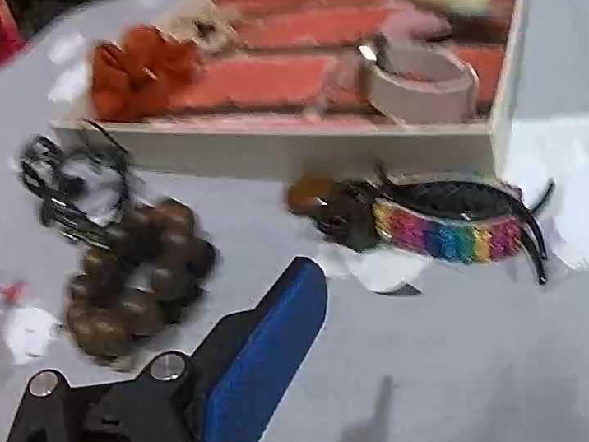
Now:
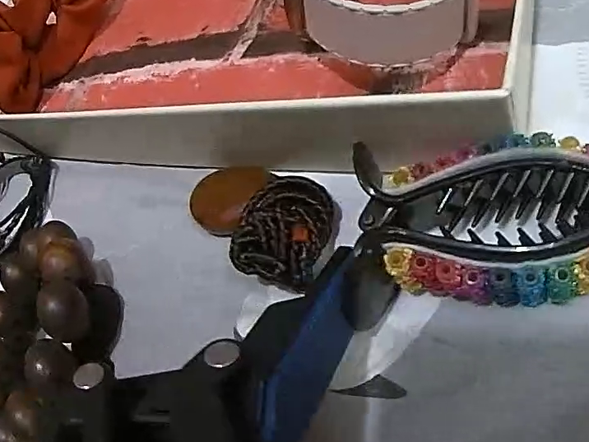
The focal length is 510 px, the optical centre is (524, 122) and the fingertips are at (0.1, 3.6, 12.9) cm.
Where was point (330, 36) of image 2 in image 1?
[385, 104]
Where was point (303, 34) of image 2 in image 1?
[365, 104]
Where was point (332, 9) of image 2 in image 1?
[388, 85]
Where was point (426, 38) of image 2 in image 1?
[444, 110]
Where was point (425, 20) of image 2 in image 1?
[444, 99]
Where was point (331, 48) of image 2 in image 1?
[386, 112]
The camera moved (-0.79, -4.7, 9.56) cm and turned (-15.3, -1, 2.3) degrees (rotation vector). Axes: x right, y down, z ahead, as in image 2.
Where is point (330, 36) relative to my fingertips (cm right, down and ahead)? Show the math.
Same point in image 1: (385, 104)
Lens distortion: too large to triangulate
Depth by eye ≈ 15.3 cm
Right of the camera ≈ -6.2 cm
Down from the camera ≈ -2.7 cm
From the fingertips = (right, down, depth) - fingertips = (-6.2, -2.7, 15.3) - (0.1, 3.6, 12.9) = (-6.3, -6.3, 2.4) cm
Between the fingers? no
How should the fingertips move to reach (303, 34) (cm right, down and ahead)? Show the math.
Same point in image 1: (365, 104)
Lens distortion: too large to triangulate
Depth by eye ≈ 16.2 cm
Right of the camera ≈ -7.6 cm
Down from the camera ≈ -3.0 cm
From the fingertips = (right, down, depth) - fingertips = (-7.6, -3.0, 16.2) - (0.1, 3.6, 12.9) = (-7.7, -6.6, 3.3) cm
Between the fingers? no
